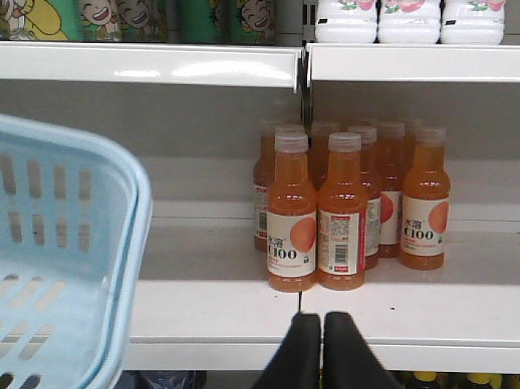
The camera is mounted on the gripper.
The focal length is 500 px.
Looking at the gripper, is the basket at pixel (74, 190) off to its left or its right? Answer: Left.
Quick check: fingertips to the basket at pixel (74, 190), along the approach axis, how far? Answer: 23 centimetres.
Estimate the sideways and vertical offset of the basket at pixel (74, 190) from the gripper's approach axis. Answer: Left 17 centimetres / down 3 centimetres.
